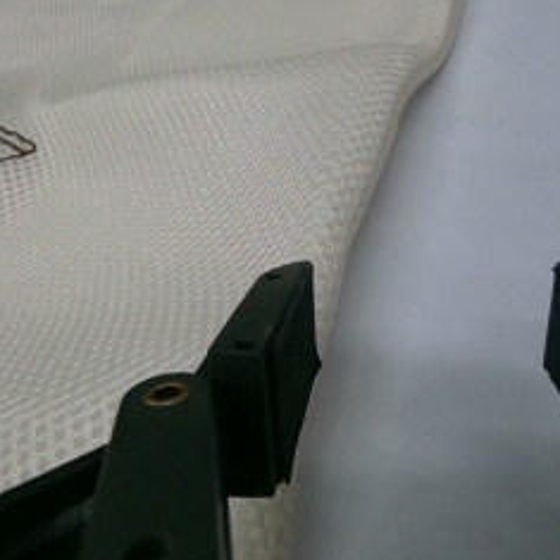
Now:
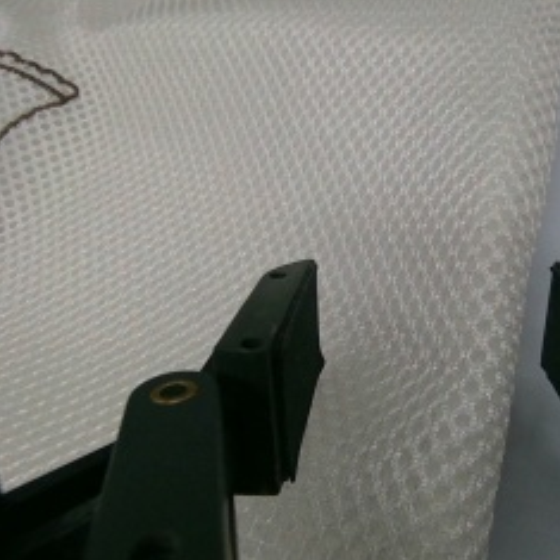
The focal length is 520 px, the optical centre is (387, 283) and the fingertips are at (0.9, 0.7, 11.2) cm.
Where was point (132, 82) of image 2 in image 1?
[79, 137]
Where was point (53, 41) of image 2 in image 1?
[19, 112]
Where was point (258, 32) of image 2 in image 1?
[175, 90]
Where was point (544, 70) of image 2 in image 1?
[373, 92]
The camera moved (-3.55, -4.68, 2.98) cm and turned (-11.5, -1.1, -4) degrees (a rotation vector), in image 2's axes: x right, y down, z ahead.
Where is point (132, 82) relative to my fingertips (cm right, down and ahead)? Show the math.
Same point in image 1: (79, 137)
Lens distortion: small
Corrected for the turn = (79, 137) rotated by (11.5, 1.1, 4) degrees = (82, -5)
Parallax in y = -5 - 82 = -87 px
Pixels from centre = -5 - 283 = -288 px
Depth = (focal length * move down - pixels from centre * move ahead) / parallax = (520 * (-4.68) - (-288) * 2.98) / (-87) = (-2433.6 - (-858.24)) / (-87) = -1575.36 / (-87) = 18.1 cm
Right of the camera = (x - centre x) * depth / focal length = (132 - 387) * 18.1 / 520 = -8.9 cm
Down from the camera = (y - centre y) * depth / focal length = (82 - 283) * 18.1 / 520 = -7.0 cm
From the fingertips = (right, down, depth) - fingertips = (-8.9, -7.0, 18.1) - (0.9, 0.7, 11.2) = (-9.8, -7.7, 6.9) cm
Between the fingers? no
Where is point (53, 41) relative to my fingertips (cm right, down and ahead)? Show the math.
Same point in image 1: (19, 112)
Lens distortion: small
Corrected for the turn = (19, 112) rotated by (11.5, 1.1, 4) degrees = (16, -38)
Parallax in y = -38 - 41 = -79 px
Pixels from centre = -38 - 283 = -321 px
Depth = (focal length * move down - pixels from centre * move ahead) / parallax = (520 * (-4.68) - (-321) * 2.98) / (-79) = (-2433.6 - (-956.58)) / (-79) = -1477.02 / (-79) = 18.7 cm
Right of the camera ~ -12.2 cm
Down from the camera ~ -8.7 cm
From the fingertips = (right, down, depth) - fingertips = (-12.2, -8.7, 18.7) - (0.9, 0.7, 11.2) = (-13.1, -9.4, 7.5) cm
Between the fingers? no
